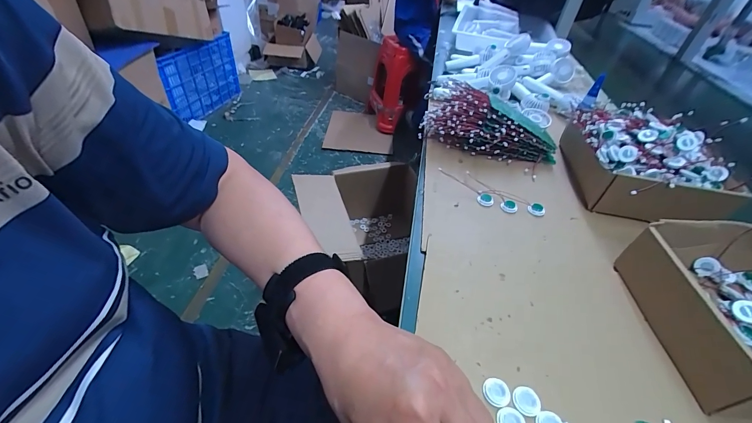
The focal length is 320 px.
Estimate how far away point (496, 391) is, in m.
0.282
